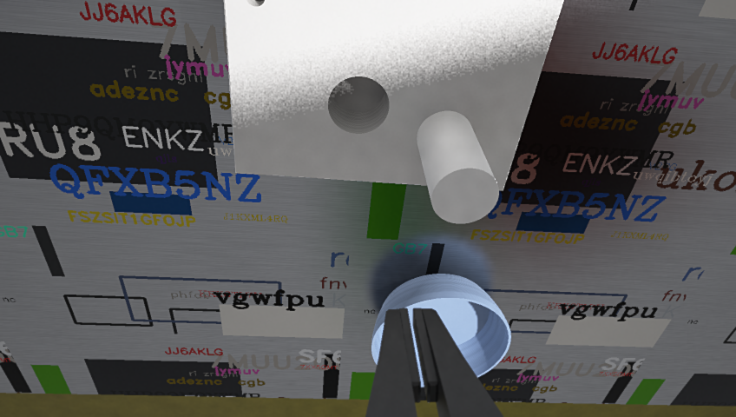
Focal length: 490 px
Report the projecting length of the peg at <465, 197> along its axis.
1.6in
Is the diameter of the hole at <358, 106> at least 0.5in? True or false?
true
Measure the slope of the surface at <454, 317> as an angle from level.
0°
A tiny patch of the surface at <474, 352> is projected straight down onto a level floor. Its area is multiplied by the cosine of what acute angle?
73°
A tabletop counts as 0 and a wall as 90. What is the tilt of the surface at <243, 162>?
0°
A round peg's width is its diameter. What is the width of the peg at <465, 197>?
0.8in
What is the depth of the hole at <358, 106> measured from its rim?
0.7in
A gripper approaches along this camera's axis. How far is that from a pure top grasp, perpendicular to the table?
36°
